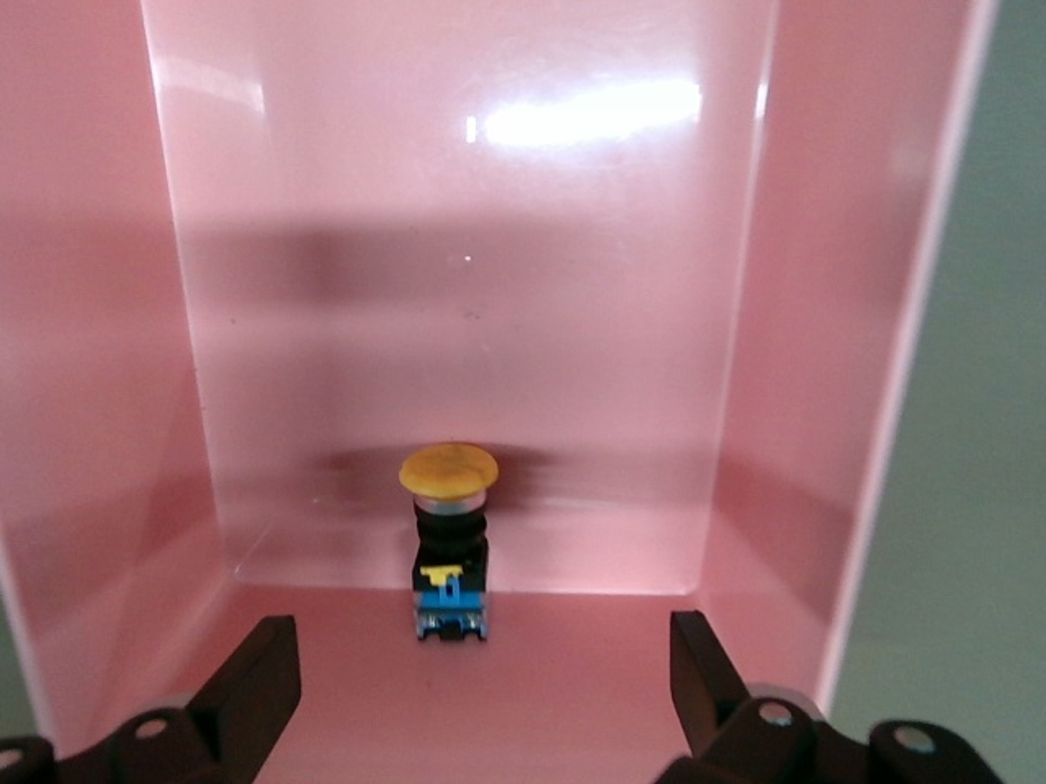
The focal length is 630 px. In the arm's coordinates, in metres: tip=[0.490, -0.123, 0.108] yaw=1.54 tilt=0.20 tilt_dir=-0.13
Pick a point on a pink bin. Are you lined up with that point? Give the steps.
Pink bin: pixel (612, 244)
Spot straight below the gripper: (503, 454)
Gap right in the picture ≈ 0.042 m
Gap up in the picture ≈ 0.086 m
Picture right, in the arm's axes = (cos(yaw), sin(yaw)) = (cos(1.54), sin(1.54)) = (0.031, 1.000)
Picture up, in the arm's axes = (-sin(yaw), cos(yaw)) = (-1.000, 0.031)
Move = gap right × picture right + gap up × picture up = 0.042 × (0.031, 1.000) + 0.086 × (-1.000, 0.031) = (-0.085, 0.045) m
Target = tip + move = (0.490, -0.123) + (-0.085, 0.045) = (0.405, -0.078) m
Length of the move = √((-0.085)² + 0.045²) = 0.096 m
Lined up (within 0.02 m)? 0.096 ≥ 0.02, so no
